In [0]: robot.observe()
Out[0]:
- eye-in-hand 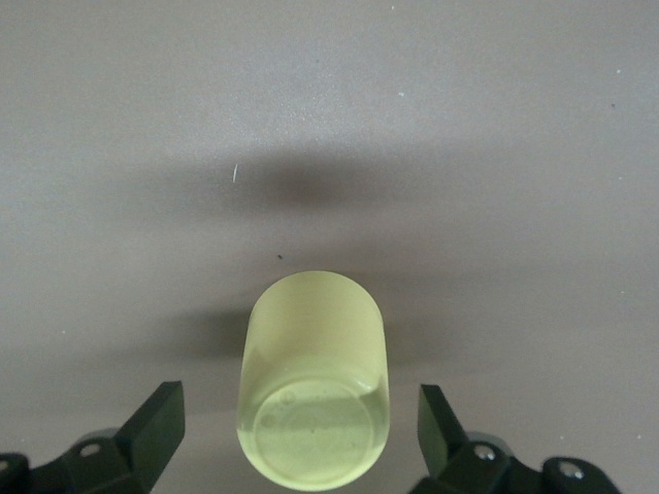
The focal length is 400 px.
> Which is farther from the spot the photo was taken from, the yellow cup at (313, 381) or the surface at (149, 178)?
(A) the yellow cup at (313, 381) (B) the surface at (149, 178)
(B)
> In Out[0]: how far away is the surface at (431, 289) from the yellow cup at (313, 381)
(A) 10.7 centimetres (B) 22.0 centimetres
(A)
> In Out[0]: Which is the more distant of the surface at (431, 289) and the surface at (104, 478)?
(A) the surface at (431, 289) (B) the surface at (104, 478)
(A)
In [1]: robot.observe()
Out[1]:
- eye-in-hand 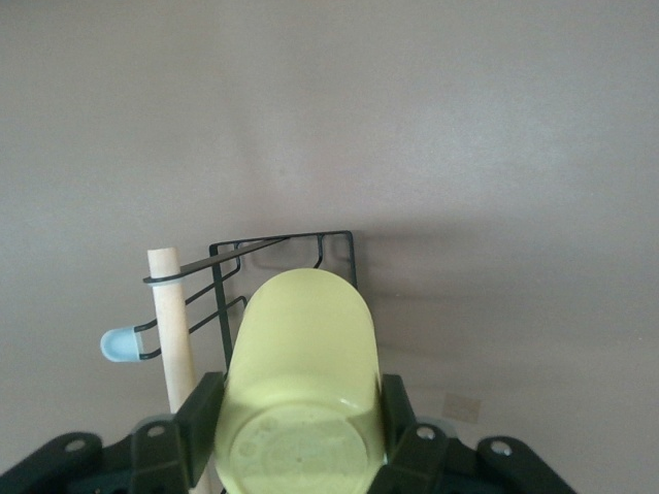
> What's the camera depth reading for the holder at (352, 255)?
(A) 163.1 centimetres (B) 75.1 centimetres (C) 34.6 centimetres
(C)
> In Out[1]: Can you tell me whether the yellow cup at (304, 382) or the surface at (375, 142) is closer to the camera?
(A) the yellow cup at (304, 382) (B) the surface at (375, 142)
(A)
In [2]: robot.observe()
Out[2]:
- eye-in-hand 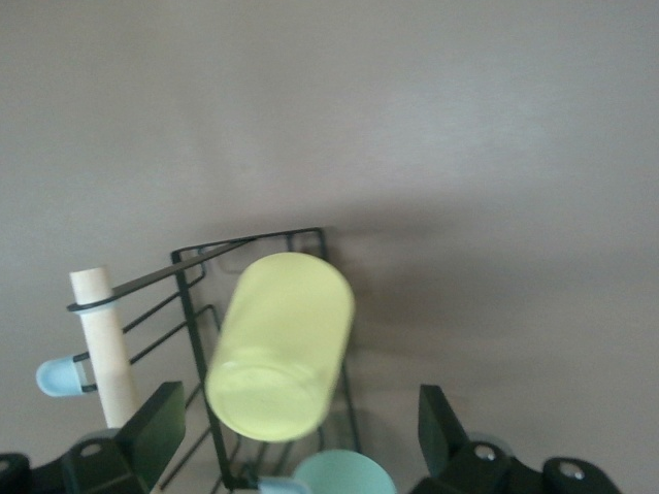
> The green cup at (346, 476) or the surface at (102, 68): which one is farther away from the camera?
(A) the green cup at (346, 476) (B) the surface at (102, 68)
(B)
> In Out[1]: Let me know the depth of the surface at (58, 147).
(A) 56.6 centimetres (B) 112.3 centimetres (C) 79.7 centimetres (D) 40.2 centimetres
(D)
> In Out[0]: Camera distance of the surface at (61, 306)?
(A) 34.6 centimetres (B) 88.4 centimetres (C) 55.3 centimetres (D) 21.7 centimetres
(D)
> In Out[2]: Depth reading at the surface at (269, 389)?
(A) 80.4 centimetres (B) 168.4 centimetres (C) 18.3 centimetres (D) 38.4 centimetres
(C)
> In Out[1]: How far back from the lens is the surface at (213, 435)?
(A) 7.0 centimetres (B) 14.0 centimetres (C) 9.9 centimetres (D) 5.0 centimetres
(B)
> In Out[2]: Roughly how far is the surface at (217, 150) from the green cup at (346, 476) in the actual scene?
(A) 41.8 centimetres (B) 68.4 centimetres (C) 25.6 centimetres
(C)
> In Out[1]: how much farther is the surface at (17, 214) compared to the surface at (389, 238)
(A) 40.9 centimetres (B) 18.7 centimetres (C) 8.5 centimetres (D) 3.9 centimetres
(C)
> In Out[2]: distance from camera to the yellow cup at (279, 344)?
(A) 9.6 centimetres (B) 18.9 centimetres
(B)
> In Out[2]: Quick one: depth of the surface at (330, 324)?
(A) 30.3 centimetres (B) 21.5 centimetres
(B)
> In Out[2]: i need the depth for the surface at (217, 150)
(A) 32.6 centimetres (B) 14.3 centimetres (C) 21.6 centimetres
(A)
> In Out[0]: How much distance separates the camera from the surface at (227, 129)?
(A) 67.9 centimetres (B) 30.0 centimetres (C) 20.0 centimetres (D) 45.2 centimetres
(C)
